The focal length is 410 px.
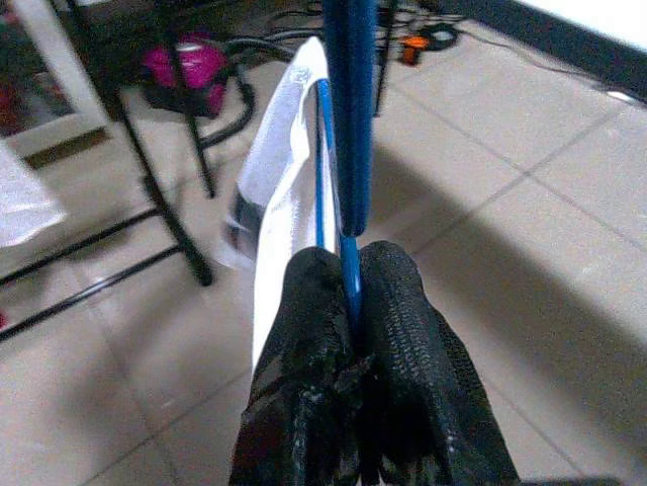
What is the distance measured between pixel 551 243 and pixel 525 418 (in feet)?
1.337

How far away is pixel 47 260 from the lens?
0.890 meters

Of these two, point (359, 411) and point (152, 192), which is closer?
point (359, 411)

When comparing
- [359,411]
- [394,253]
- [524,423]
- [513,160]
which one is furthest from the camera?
[513,160]

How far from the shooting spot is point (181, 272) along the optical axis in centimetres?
87.6

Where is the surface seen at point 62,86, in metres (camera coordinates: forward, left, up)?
(1.076, 0.691, 0.399)

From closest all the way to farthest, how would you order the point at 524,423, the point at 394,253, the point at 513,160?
the point at 394,253
the point at 524,423
the point at 513,160

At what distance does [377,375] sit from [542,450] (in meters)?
0.847

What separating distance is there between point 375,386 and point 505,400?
841 millimetres

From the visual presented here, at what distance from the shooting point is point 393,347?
62 mm

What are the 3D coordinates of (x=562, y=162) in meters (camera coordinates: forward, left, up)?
(1.104, -0.645, 0.204)

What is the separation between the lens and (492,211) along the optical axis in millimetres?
1007

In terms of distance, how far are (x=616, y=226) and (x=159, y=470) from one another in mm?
1113

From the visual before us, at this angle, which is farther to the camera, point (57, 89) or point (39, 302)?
point (57, 89)

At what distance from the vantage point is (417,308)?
6.9cm

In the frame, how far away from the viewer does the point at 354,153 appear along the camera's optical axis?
61mm

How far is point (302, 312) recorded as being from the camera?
0.068 metres

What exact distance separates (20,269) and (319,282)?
40.73 inches

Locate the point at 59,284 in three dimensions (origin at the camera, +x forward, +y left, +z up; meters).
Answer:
(0.859, 0.557, -0.096)

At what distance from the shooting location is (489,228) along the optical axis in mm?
976

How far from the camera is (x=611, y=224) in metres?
0.992

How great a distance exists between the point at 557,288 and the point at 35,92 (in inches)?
54.80

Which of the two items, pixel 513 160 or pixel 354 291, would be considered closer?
pixel 354 291
